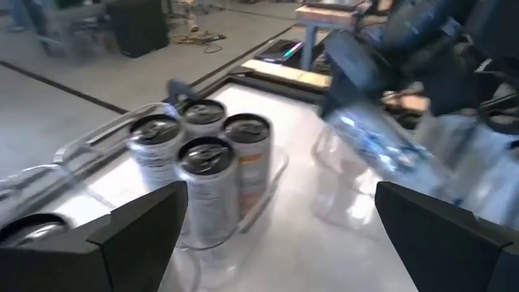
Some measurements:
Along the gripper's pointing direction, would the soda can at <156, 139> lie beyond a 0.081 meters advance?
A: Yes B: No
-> A
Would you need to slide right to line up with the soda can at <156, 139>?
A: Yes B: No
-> B
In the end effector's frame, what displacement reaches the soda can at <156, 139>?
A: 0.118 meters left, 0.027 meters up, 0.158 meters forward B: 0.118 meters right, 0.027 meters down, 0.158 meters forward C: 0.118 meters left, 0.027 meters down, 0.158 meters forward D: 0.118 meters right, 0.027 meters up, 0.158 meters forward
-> C
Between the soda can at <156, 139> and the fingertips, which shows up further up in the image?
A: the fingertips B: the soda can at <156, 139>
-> B
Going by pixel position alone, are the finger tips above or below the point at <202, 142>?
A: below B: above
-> A
